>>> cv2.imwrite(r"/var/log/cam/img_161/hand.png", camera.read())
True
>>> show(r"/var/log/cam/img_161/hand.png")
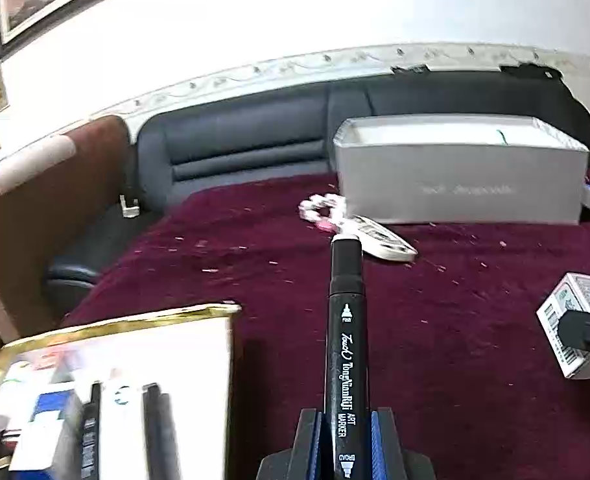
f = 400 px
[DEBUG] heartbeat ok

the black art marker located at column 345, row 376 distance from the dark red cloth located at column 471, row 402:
15 centimetres.
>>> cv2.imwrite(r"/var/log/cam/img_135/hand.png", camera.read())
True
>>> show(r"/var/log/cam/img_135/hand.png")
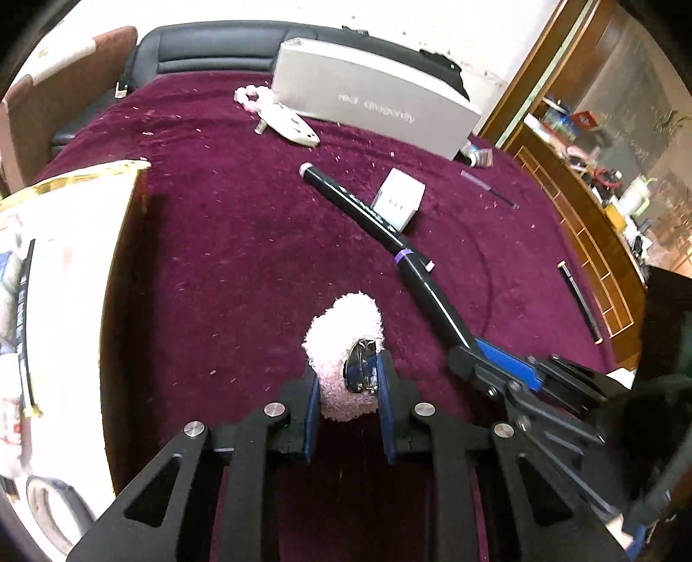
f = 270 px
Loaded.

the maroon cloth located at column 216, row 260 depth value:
17 centimetres.
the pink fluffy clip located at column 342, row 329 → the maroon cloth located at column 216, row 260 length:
11 centimetres.
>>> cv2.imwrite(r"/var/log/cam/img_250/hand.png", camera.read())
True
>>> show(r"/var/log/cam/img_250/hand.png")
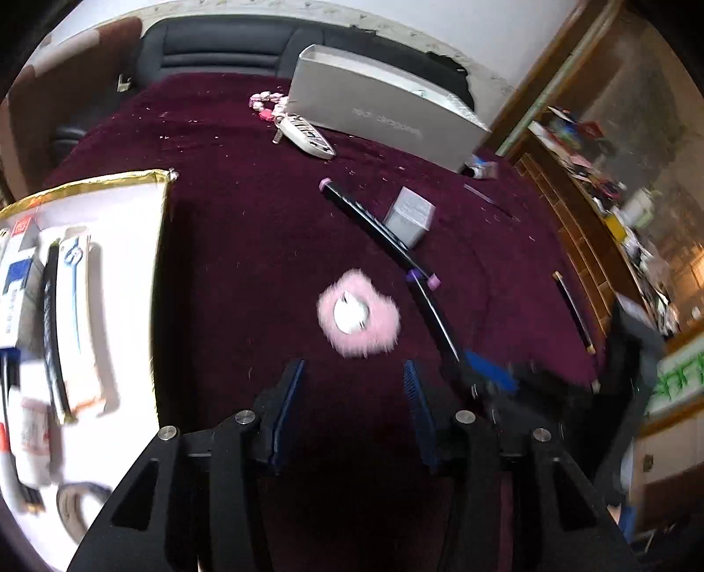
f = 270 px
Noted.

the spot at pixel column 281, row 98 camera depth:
32 centimetres.
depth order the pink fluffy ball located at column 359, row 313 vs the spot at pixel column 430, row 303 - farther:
The spot at pixel column 430, row 303.
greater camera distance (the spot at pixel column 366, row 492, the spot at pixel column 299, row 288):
The spot at pixel column 299, row 288.
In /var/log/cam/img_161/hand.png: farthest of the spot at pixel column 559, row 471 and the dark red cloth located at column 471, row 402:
The dark red cloth located at column 471, row 402.
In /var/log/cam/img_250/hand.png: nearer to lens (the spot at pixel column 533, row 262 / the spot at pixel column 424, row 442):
The spot at pixel column 424, row 442.
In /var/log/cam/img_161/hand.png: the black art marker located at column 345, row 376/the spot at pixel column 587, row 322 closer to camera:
The black art marker located at column 345, row 376.
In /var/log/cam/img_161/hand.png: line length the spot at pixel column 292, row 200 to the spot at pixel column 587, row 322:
47 centimetres.
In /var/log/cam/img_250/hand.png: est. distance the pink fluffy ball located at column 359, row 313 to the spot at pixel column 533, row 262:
34 centimetres.
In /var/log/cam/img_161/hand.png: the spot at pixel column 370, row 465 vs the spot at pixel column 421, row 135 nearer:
The spot at pixel column 370, row 465.
